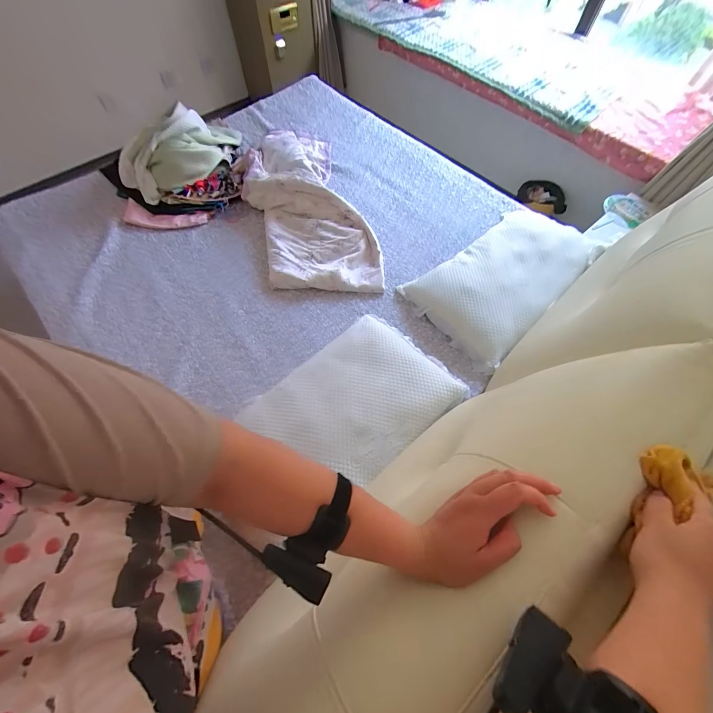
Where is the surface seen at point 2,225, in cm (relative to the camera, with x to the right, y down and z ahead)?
(-146.2, -54.0, 132.4)

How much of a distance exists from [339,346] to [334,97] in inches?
59.50

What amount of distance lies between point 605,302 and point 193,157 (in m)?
1.544

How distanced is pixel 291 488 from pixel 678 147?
218.4 cm

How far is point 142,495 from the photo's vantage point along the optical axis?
0.816 feet

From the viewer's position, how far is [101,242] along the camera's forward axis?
1.303 metres

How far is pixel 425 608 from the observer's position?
1.050 ft

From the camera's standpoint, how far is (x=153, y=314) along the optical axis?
114.2 centimetres

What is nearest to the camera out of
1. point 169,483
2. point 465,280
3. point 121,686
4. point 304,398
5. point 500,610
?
point 121,686

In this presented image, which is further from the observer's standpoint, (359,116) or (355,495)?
(359,116)

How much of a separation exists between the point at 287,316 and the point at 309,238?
1.073 feet

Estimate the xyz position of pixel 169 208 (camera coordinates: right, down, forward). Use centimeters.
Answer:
(-78.1, -62.1, 134.2)

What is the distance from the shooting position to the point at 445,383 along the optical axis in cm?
95.1

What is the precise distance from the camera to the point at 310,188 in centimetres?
122.3

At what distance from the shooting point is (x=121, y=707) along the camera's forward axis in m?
0.185

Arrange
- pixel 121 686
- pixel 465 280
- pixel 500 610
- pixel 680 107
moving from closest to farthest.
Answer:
pixel 121 686
pixel 500 610
pixel 465 280
pixel 680 107

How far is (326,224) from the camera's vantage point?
1230 millimetres

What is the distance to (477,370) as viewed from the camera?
40.22 inches

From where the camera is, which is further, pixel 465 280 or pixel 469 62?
pixel 469 62

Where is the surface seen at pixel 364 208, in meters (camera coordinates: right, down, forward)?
(0.033, -0.629, 1.365)

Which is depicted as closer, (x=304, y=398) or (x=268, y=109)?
(x=304, y=398)

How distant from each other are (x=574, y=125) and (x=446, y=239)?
944 millimetres

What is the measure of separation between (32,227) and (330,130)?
1420 mm
